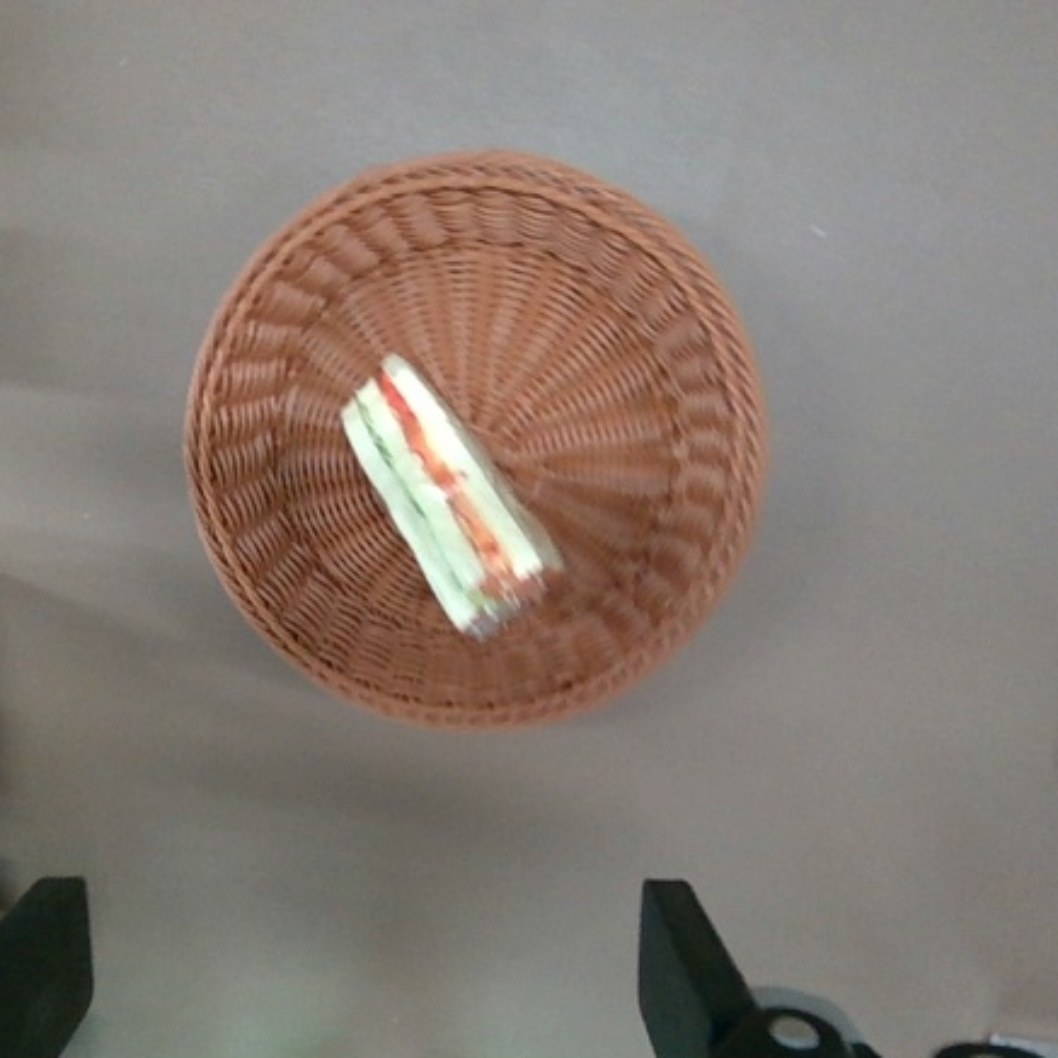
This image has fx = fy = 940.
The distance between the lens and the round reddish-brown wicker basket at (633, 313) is forty-nine centimetres.
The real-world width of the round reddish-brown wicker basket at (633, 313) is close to twenty-nine centimetres.
